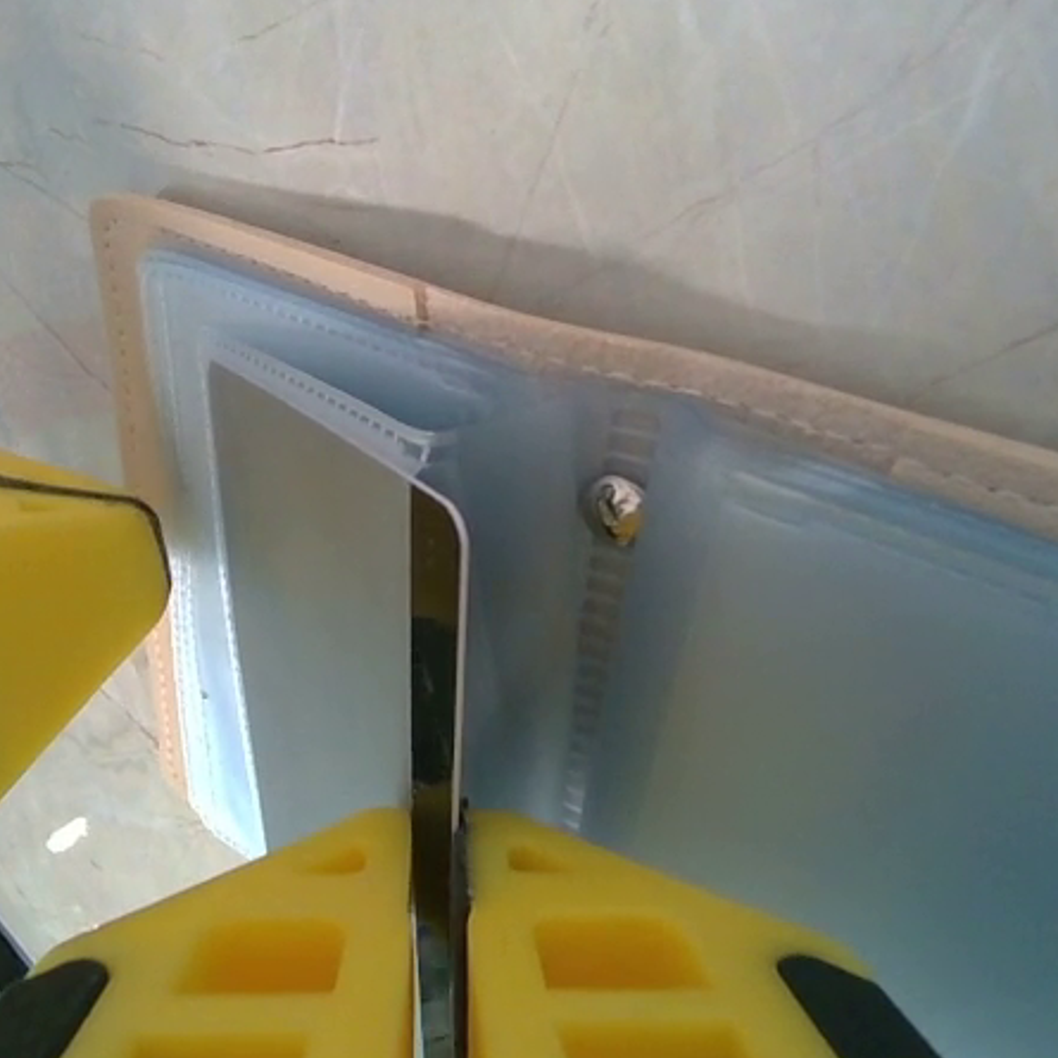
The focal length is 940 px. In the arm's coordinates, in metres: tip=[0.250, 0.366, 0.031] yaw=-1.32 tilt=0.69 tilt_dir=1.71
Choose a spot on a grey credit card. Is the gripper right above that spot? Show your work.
Grey credit card: at (433, 624)
Going straight down, the gripper lands at: (520, 786)
Offset right in the picture ≈ -0.002 m
Offset up in the picture ≈ 0.025 m
Picture right, in the arm's axes = (cos(yaw), sin(yaw)) = (cos(-1.32), sin(-1.32)) = (0.248, -0.969)
Picture up, in the arm's axes = (-sin(yaw), cos(yaw)) = (0.969, 0.248)
Move = offset right * picture right + offset up * picture up = -0.002 * (0.248, -0.969) + 0.025 * (0.969, 0.248) = (0.024, 0.008) m
New position = tip + move = (0.250, 0.366) + (0.024, 0.008) = (0.274, 0.374) m
Distance to move = sqrt(0.024^2 + 0.008^2) = 0.025 m
Lined up (within 0.02 m)? 0.025 >= 0.02, so no
